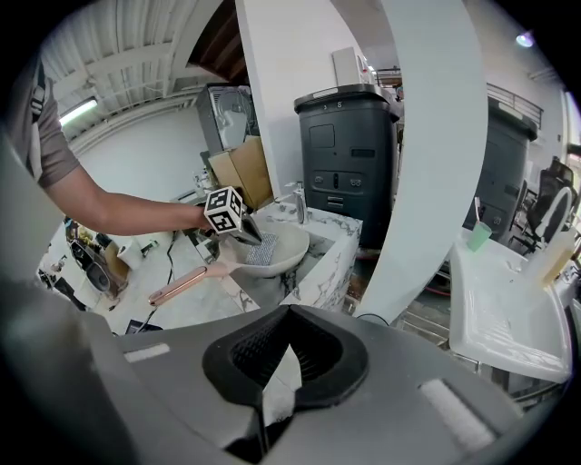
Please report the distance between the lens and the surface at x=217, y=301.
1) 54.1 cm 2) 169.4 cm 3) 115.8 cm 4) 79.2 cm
3) 115.8 cm
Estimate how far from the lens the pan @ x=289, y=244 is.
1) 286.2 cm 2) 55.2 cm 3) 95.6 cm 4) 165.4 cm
2) 55.2 cm
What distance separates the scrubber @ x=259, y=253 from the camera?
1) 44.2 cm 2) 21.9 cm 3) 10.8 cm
1) 44.2 cm
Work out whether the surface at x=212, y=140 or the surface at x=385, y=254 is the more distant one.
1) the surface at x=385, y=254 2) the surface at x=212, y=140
2) the surface at x=212, y=140
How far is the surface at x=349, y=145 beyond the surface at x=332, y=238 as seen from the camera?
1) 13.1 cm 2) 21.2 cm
1) 13.1 cm
